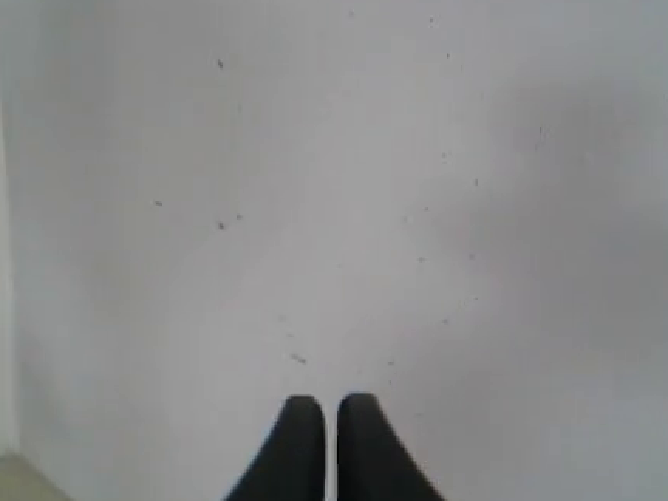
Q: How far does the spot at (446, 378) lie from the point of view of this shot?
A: 48.4 centimeters.
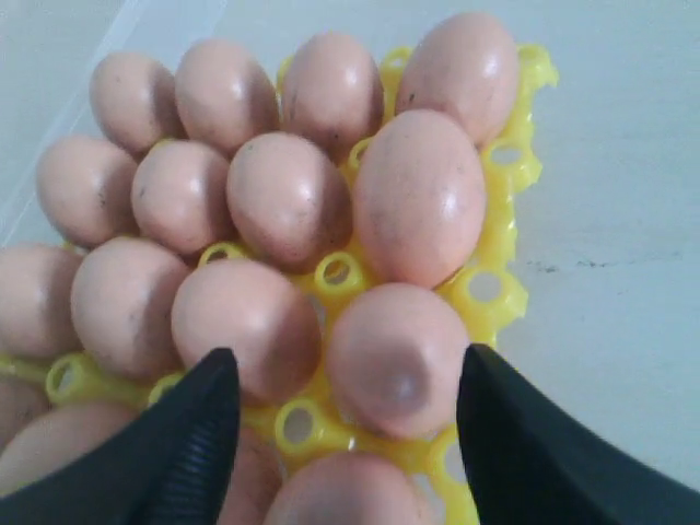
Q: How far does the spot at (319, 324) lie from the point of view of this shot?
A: 18.1 centimeters.
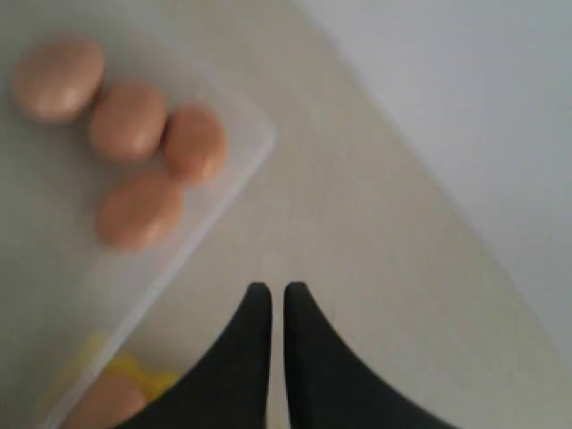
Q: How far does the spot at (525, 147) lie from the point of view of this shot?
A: 40.8 centimeters.
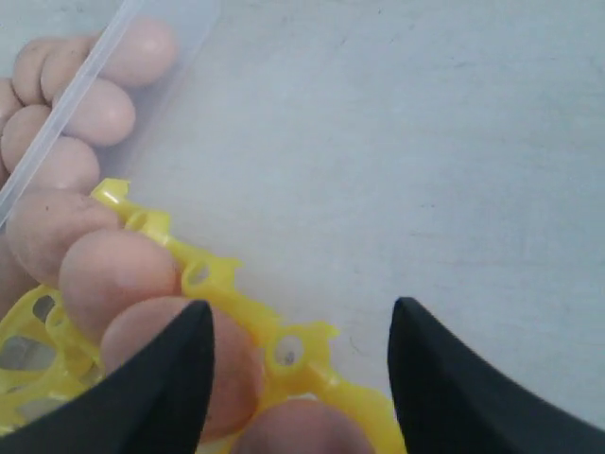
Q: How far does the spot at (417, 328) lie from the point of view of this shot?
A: 9.8 centimeters.
